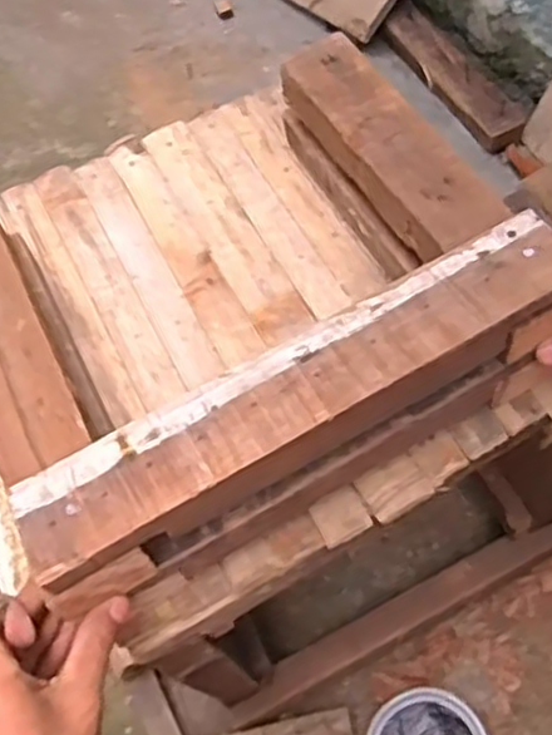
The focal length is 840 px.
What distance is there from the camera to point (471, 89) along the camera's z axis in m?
1.165

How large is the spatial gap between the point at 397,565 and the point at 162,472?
21.73 inches

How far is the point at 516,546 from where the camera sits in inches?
33.86

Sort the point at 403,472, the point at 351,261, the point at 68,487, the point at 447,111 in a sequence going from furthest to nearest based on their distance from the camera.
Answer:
the point at 447,111, the point at 351,261, the point at 403,472, the point at 68,487

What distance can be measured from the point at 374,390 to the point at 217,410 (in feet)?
0.278

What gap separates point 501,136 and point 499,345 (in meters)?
0.766

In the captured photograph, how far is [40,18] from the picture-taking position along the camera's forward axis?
4.609ft

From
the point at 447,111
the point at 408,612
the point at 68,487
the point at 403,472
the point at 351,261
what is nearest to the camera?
the point at 68,487

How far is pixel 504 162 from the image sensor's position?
3.773 feet

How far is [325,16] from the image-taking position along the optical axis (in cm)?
129.3

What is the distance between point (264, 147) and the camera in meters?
0.690

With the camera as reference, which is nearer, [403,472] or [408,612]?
[403,472]

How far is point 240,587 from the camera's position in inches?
21.14

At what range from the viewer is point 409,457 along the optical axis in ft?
1.802

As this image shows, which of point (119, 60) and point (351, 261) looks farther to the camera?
point (119, 60)

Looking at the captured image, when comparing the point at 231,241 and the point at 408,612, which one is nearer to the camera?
the point at 231,241

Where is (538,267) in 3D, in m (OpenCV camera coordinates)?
(0.150, -0.057, 0.462)

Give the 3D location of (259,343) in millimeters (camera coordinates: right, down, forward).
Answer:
(-12, -18, 607)

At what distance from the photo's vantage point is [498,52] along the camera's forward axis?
1.175m

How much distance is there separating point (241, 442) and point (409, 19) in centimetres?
101.1

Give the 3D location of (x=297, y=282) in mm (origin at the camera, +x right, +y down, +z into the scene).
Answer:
(17, -64, 628)

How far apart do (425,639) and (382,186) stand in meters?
0.534

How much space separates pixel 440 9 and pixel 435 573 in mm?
865
